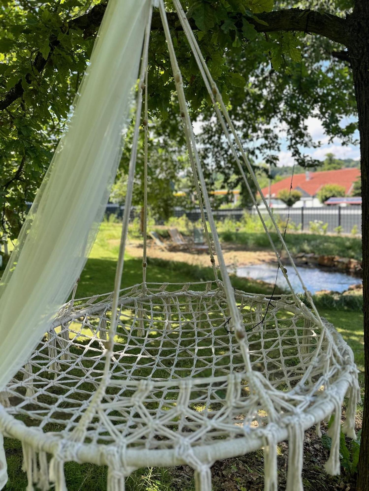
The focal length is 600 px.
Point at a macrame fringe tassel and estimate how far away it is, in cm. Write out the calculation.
Position in the image: (335, 442)
Endpoints: (332, 474), (337, 400)
Apparent span = √((337 - 332)² + (474 - 400)²) = 74 px
True span ≈ 17.3 cm
Depth = focal length · true span / apparent span = 600 · 17.3 / 74 = 140.3 cm
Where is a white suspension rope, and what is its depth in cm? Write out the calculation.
Position in the image: (121, 255)
Endpoints: (79, 438), (150, 5)
Apparent span = √((150 - 79)² + (438 - 5)²) = 439 px
True span ≈ 103.2 cm
Depth = focal length · true span / apparent span = 600 · 103.2 / 439 = 141.0 cm
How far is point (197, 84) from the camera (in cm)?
194.8
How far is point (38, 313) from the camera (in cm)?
152.7
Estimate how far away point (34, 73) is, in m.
1.90
